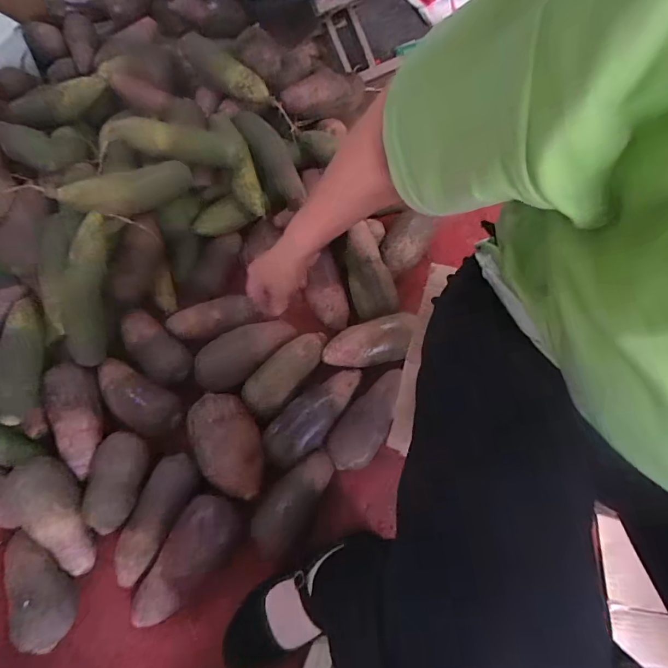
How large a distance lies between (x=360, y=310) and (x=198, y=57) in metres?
0.613

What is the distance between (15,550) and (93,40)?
1118mm

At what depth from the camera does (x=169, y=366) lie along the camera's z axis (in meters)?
0.680

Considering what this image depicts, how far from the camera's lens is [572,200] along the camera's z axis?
0.607 feet

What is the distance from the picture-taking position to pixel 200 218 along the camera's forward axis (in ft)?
2.431

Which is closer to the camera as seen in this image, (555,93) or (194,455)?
(555,93)

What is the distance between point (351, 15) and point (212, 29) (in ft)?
1.284

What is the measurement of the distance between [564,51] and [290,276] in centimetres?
35.5

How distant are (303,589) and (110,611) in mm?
314

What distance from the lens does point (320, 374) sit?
676mm

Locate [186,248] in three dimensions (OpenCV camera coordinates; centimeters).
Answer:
(-26.8, -15.5, 75.5)

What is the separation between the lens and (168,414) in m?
0.649

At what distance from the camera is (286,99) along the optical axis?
2.637 ft

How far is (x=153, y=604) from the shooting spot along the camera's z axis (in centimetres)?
54.0

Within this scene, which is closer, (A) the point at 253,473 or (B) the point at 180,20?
(A) the point at 253,473

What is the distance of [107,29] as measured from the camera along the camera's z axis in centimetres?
101.1

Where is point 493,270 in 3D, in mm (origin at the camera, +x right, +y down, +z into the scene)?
(138, -55, 362)

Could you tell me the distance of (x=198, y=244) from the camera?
765mm

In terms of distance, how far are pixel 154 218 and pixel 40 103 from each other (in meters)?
0.529

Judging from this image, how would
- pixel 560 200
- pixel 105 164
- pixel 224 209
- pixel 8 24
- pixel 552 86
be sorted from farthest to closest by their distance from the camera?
1. pixel 8 24
2. pixel 224 209
3. pixel 105 164
4. pixel 560 200
5. pixel 552 86

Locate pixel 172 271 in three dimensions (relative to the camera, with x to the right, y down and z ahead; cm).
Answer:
(-29.4, -11.4, 75.7)

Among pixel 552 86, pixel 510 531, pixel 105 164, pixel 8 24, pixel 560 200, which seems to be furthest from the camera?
pixel 8 24

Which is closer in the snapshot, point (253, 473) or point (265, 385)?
point (253, 473)
